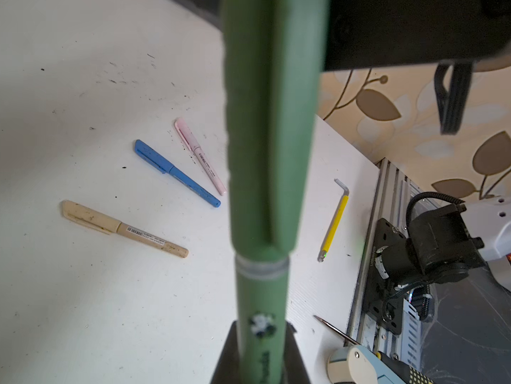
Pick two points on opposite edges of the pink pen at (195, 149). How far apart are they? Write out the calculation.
Physical size ≈ 13.4 cm
Edges: (176, 119), (223, 194)
Apparent size = √((223 - 176)² + (194 - 119)²) = 89 px
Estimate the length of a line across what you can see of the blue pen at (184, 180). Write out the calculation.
Physical size ≈ 13.6 cm
Edges: (135, 144), (218, 206)
Apparent size = √((218 - 135)² + (206 - 144)²) = 104 px
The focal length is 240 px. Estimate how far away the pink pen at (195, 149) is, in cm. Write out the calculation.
Distance = focal length · physical size / apparent size = 240 · 13.4 / 89 = 36.1 cm
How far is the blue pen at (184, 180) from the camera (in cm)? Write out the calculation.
Distance = focal length · physical size / apparent size = 240 · 13.6 / 104 = 31.4 cm
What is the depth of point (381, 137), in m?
0.61
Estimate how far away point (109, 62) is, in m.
0.38
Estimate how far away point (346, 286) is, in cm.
37.5
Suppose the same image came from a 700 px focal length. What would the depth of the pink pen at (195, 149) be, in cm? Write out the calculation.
Distance = focal length · physical size / apparent size = 700 · 13.4 / 89 = 105.4 cm
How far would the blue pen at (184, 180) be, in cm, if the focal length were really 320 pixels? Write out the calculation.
Distance = focal length · physical size / apparent size = 320 · 13.6 / 104 = 41.8 cm
